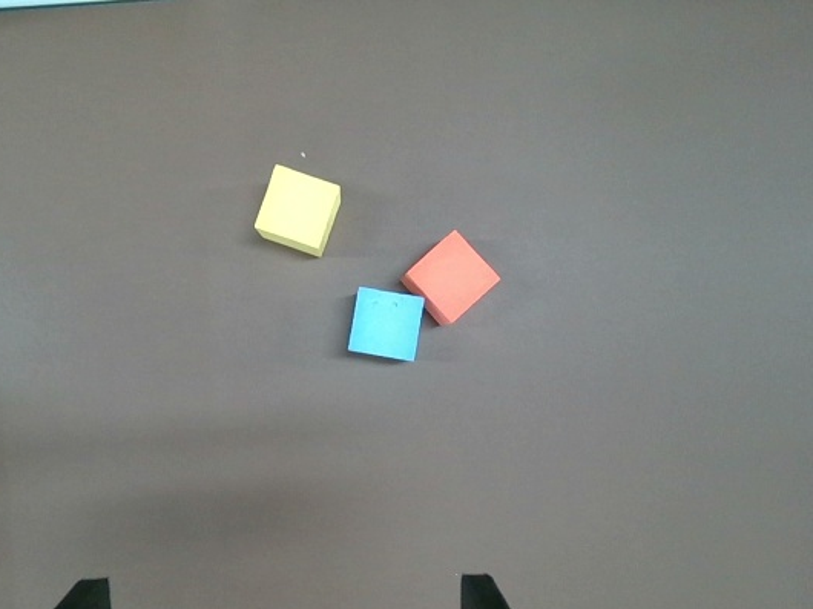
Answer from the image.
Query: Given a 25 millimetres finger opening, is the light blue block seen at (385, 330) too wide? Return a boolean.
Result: true
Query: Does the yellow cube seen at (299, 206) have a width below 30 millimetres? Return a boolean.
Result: false
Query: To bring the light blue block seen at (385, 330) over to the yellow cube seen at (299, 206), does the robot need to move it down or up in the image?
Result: up
